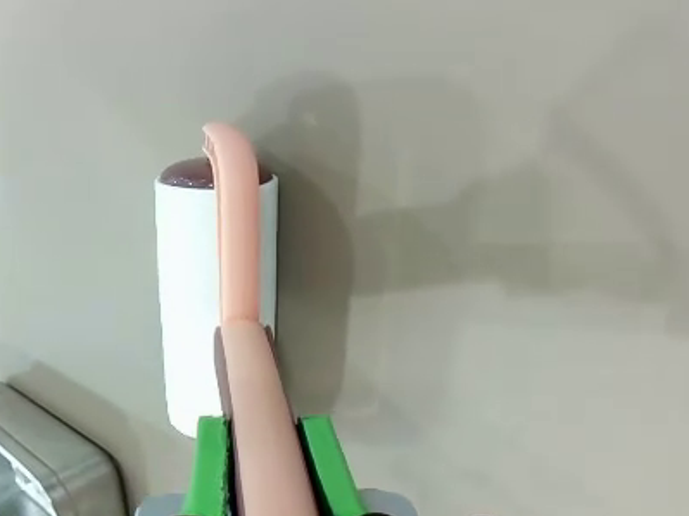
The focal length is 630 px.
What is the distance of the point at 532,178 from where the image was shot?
0.185m

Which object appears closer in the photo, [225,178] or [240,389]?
[240,389]

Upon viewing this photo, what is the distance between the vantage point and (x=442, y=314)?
0.214m

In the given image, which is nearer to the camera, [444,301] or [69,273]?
[444,301]

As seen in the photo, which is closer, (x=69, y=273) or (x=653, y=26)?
(x=653, y=26)

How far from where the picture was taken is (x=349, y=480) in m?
0.122

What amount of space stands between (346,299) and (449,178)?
6.3cm

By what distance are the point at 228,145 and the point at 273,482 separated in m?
0.107

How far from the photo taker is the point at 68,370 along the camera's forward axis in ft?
1.212

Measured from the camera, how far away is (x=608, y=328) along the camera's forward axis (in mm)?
181

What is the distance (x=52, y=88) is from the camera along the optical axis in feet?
1.019

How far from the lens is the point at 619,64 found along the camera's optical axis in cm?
16.2

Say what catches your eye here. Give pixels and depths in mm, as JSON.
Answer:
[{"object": "pink handle", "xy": [268, 511], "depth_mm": 113}]

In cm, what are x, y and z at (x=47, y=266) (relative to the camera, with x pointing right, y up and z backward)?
(-18.1, -0.4, -35.5)

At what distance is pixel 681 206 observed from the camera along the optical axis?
0.161 m

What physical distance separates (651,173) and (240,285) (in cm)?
12.6

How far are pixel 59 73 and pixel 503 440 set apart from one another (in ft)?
0.925

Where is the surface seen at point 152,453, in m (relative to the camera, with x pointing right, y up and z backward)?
(-0.109, -0.112, -0.336)
